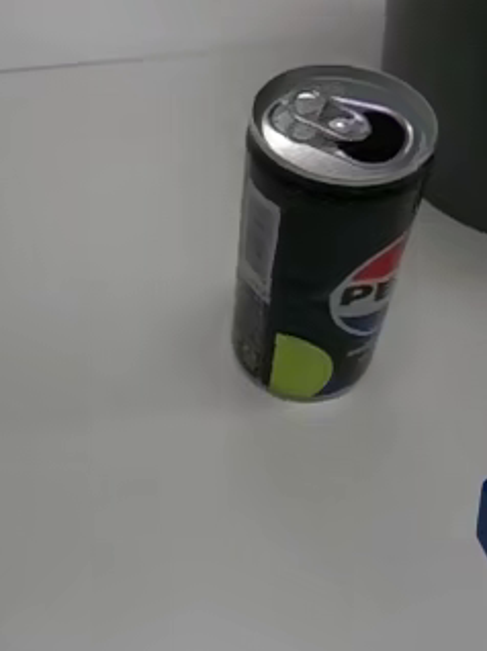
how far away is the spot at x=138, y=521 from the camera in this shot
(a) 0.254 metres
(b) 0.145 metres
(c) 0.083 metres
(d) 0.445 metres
a
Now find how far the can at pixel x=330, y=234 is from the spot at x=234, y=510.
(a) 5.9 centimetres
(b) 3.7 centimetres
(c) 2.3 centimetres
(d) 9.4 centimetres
d
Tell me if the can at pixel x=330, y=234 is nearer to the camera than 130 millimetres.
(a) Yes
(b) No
b
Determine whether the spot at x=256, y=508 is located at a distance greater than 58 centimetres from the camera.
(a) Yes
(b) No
b
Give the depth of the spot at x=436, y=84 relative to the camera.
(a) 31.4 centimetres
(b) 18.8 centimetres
a
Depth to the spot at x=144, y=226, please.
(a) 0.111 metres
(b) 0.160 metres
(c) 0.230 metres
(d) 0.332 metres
d
